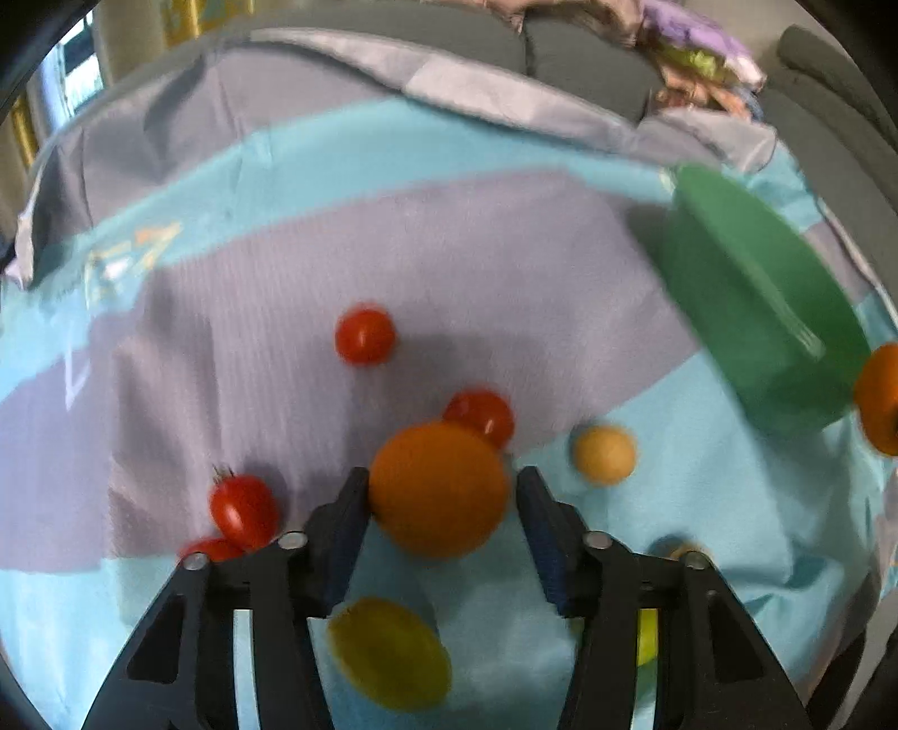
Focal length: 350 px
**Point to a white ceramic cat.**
I can't see the white ceramic cat here.

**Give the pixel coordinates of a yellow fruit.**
(389, 651)

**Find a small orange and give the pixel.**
(438, 488)

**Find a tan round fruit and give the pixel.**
(604, 454)

